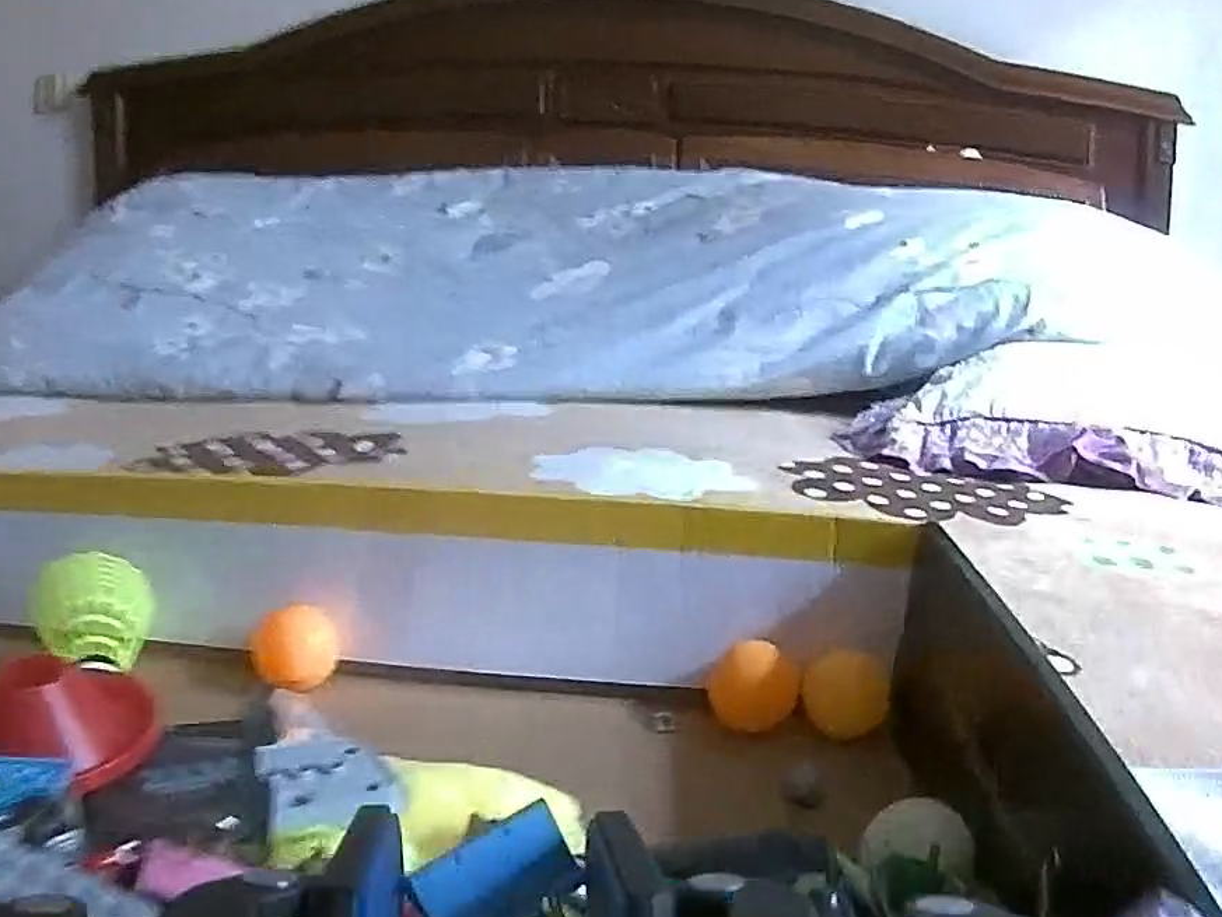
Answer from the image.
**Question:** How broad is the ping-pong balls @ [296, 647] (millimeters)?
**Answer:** 43 millimeters

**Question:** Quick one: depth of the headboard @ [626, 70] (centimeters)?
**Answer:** 170.2 centimeters

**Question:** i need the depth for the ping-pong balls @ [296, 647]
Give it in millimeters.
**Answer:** 470 millimeters

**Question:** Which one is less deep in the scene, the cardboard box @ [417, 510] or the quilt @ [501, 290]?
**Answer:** the cardboard box

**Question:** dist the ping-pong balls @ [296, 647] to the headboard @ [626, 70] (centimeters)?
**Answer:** 158.9 centimeters

